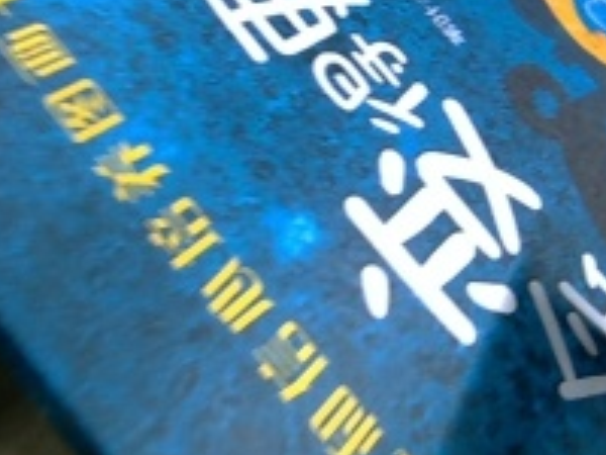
Of the pair pixel (380, 10) and pixel (525, 316), the one farther out is pixel (380, 10).
Of the pair pixel (468, 441) and pixel (452, 50), the one farther out is pixel (452, 50).
Of the pair pixel (452, 68) and pixel (501, 338), the one farther out is pixel (452, 68).
The camera is separated from pixel (498, 380) by 0.089 meters.
The vector from pixel (452, 50) to pixel (501, 338) has a length of 0.058 meters.
